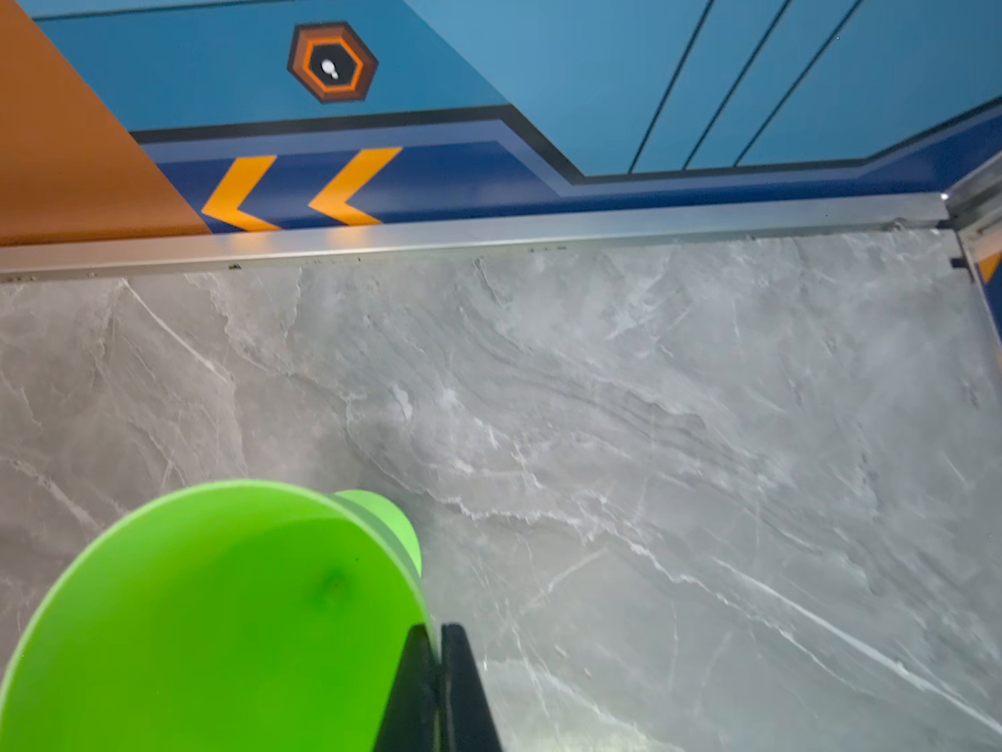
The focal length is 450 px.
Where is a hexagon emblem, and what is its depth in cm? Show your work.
Pixel: (332, 63)
Opposite edges: (288, 65), (376, 59)
Size in the image = √((376 - 288)² + (65 - 59)²) = 88 px
Physical size ≈ 4.7 cm
Distance = focal length · physical size / size in the image = 450 · 4.7 / 88 = 24.0 cm
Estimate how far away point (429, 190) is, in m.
0.333
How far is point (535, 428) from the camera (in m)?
0.296
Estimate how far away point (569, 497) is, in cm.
28.5
